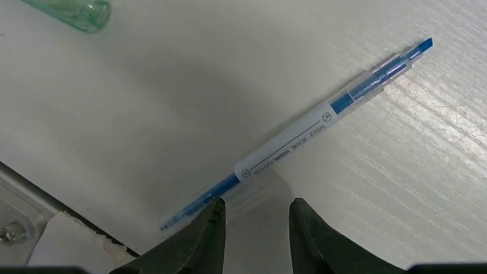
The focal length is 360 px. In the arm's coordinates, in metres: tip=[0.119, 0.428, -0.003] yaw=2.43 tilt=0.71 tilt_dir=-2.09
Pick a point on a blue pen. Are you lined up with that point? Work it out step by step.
Blue pen: at (369, 83)
Spot straight below the gripper: (260, 200)
Gap right in the image ≈ 0.045 m
Gap up in the image ≈ 0.049 m
Image right, in the arm's axes = (cos(yaw), sin(yaw)) = (cos(2.43), sin(2.43)) = (-0.757, 0.653)
Image up, in the arm's axes = (-sin(yaw), cos(yaw)) = (-0.653, -0.757)
Move = gap right × image right + gap up × image up = 0.045 × (-0.757, 0.653) + 0.049 × (-0.653, -0.757) = (-0.066, -0.008) m
New position = tip + move = (0.119, 0.428) + (-0.066, -0.008) = (0.053, 0.420) m
Distance to move = √((-0.066)² + (-0.008)²) = 0.066 m
Lined up (within 0.02 m)? 0.066 ≥ 0.02, so no
